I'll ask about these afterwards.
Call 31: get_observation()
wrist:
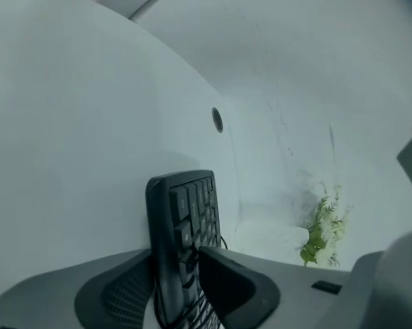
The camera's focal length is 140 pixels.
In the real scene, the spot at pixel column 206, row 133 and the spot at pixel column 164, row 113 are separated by 13.2 centimeters, point to point.
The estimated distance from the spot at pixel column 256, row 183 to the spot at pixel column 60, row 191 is 47.5 centimeters.
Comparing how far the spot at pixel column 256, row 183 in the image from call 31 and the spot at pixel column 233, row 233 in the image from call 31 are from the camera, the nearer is the spot at pixel column 233, row 233 in the image from call 31.
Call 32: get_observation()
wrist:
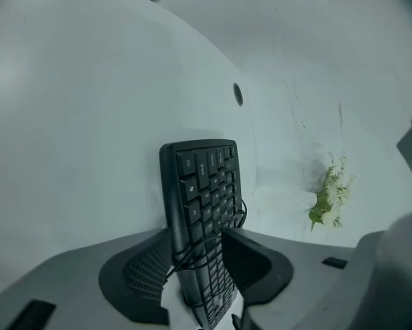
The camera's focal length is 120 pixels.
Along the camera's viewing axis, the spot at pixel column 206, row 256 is 12.3 centimeters out.
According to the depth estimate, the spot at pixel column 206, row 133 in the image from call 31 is 29.8 centimeters from the camera.
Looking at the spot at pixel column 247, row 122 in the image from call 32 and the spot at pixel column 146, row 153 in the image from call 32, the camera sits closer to the spot at pixel column 146, row 153 in the image from call 32.
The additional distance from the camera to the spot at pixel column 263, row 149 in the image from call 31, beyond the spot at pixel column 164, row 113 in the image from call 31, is 25.9 centimeters.
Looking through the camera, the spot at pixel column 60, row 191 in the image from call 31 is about 5.9 centimeters away.
